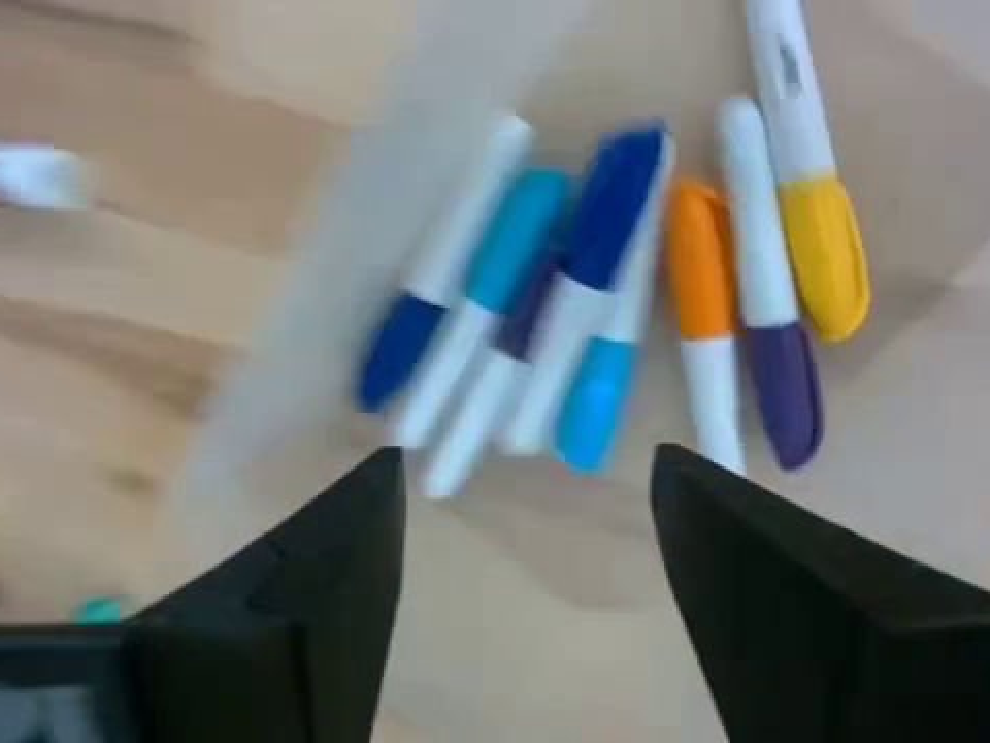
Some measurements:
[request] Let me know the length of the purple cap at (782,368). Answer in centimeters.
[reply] It comes to about 3.5 cm.
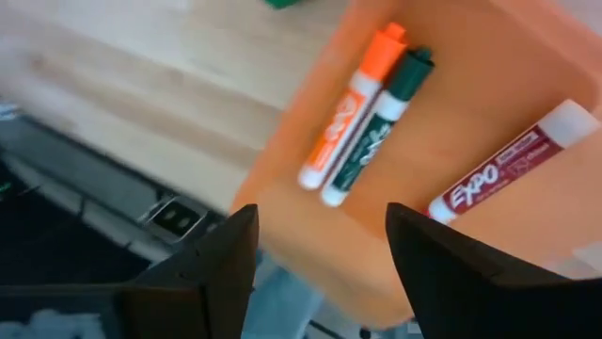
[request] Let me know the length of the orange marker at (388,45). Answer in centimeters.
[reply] It comes to about 11.5 cm.
